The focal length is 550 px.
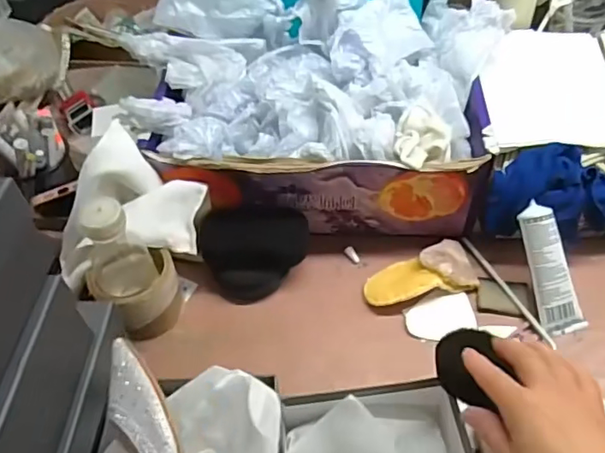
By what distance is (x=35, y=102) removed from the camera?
0.769 metres

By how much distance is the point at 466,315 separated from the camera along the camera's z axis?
627mm

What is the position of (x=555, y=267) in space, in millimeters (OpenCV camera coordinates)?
(280, 44, 601)

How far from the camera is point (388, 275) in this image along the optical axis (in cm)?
65.5

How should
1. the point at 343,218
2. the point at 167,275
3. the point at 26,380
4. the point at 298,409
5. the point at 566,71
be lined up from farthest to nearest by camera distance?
the point at 566,71 → the point at 343,218 → the point at 167,275 → the point at 298,409 → the point at 26,380

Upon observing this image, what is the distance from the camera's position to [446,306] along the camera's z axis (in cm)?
63.2

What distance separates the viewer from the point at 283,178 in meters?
0.634

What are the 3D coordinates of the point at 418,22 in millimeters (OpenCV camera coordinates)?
(159, -278, 736)

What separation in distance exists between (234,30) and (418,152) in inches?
13.20

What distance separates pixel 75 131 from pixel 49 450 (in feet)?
1.546

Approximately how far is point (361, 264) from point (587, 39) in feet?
1.633

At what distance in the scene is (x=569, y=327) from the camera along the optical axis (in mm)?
609

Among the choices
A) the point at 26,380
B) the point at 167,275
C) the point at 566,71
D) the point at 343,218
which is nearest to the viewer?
the point at 26,380

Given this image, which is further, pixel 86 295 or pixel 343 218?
pixel 343 218

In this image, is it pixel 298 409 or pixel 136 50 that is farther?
pixel 136 50

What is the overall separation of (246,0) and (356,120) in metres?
0.249

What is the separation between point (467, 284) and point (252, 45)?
0.406 metres

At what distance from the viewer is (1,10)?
27.34 inches

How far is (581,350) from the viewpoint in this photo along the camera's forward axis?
593 millimetres

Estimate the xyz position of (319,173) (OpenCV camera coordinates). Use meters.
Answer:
(0.020, -0.059, 0.612)

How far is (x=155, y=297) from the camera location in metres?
0.604

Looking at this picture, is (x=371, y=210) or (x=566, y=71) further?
(x=566, y=71)

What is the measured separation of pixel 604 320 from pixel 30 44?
795 millimetres
